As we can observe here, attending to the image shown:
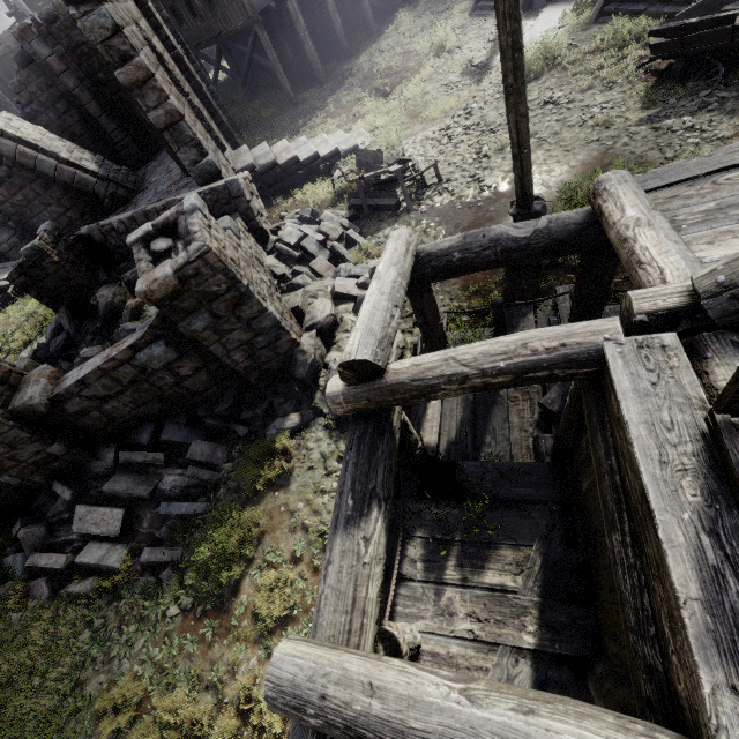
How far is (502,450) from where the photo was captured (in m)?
5.39

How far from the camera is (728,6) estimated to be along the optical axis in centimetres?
842

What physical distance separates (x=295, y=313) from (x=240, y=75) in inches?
922

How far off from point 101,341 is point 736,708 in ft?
36.1

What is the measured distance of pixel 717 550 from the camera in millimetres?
1607

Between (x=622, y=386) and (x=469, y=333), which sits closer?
(x=622, y=386)

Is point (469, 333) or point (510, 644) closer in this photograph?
point (510, 644)

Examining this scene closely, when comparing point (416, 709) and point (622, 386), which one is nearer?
point (416, 709)

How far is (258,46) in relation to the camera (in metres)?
22.8

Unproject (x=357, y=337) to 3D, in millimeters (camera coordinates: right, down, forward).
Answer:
(-105, -276, 3211)

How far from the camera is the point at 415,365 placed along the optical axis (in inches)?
122

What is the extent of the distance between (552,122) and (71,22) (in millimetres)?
20738

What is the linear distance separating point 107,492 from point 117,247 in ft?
22.6

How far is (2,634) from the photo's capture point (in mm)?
6199

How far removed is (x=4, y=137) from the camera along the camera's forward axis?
14.1 metres

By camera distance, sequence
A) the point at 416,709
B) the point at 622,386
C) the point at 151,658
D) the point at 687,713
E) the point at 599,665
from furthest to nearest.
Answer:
the point at 151,658
the point at 599,665
the point at 622,386
the point at 416,709
the point at 687,713

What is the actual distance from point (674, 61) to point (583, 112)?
2379 mm

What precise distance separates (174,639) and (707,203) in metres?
8.06

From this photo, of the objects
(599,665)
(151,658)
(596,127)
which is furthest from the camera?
(596,127)

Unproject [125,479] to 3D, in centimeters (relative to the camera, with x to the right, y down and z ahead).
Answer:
(-455, 205, 688)

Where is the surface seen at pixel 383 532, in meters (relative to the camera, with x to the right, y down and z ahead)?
(0.13, 1.43, 3.23)

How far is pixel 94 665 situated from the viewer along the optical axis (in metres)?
5.50

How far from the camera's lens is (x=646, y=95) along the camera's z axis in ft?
29.4
